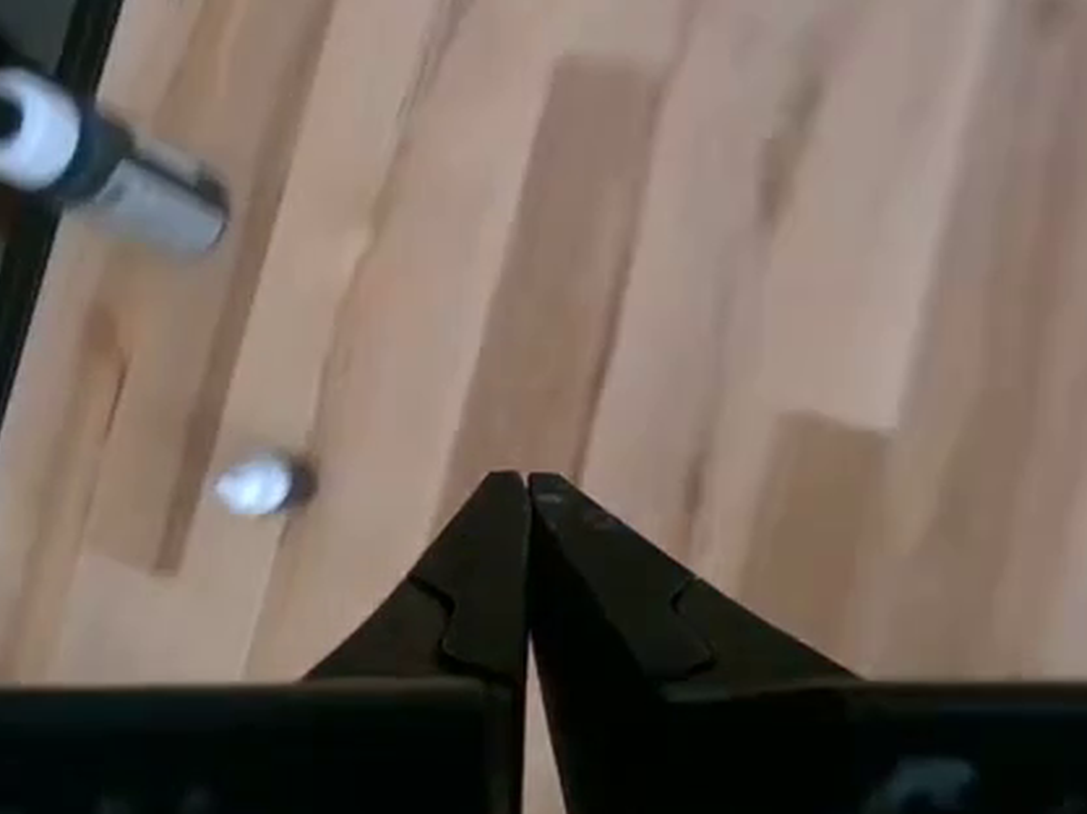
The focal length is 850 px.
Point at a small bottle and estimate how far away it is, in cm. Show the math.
Pixel: (115, 178)
Edges: (76, 213), (119, 123)
Size in the image = √((119 − 76)² + (213 − 123)²) = 100 px
True size ≈ 3.1 cm
Distance from the camera = focal length × true size ÷ size in the image = 850 × 3.1 ÷ 100 = 26.4 cm
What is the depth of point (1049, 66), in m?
0.257
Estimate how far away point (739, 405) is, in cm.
26.6
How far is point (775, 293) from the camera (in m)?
0.267
